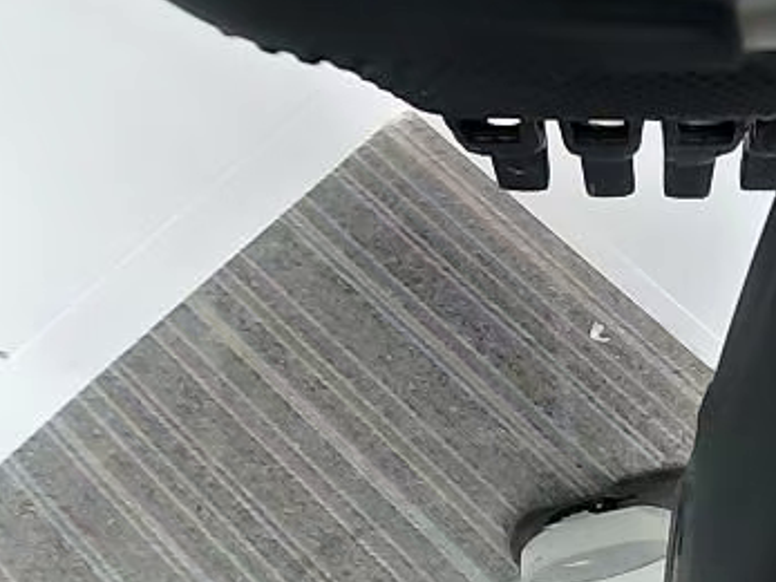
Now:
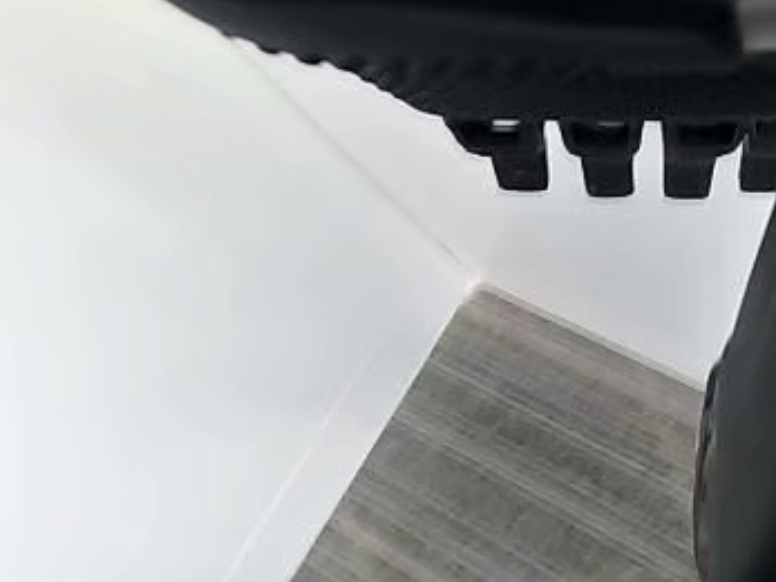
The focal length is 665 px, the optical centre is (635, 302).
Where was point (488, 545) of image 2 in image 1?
[353, 369]
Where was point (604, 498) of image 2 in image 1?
[485, 356]
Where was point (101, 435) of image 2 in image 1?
out of view
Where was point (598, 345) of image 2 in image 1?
[521, 209]
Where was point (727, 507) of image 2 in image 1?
on the gripper
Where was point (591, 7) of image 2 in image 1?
on the gripper
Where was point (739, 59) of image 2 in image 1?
on the gripper
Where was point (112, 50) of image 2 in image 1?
out of view
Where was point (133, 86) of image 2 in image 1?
out of view
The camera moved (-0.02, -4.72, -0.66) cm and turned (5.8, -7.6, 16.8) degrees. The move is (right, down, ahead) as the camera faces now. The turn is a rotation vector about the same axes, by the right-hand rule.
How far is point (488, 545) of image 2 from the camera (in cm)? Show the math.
Same point in image 1: (353, 369)
Lens distortion: small
Corrected for the turn = (353, 369) rotated by (-5.8, 7.6, -16.8) degrees = (486, 498)
Parallax in y = 498 − 545 = -47 px
Pixels from centre = 498 − 302 = 196 px
Depth = (focal length × move down − pixels from centre × move ahead) ÷ parallax = (665 × (-4.72) − 196 × (-0.66)) ÷ (-47) = (-3138.8 − (-129.36)) ÷ (-47) = -3009.44 ÷ (-47) = 64.0 cm
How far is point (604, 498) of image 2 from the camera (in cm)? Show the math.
Same point in image 1: (485, 356)
Lens distortion: small
Corrected for the turn = (485, 356) rotated by (-5.8, 7.6, -16.8) degrees = (604, 450)
Parallax in y = 450 − 498 = -48 px
Pixels from centre = 450 − 302 = 148 px
Depth = (focal length × move down − pixels from centre × move ahead) ÷ parallax = (665 × (-4.72) − 148 × (-0.66)) ÷ (-48) = (-3138.8 − (-97.68)) ÷ (-48) = -3041.12 ÷ (-48) = 63.4 cm
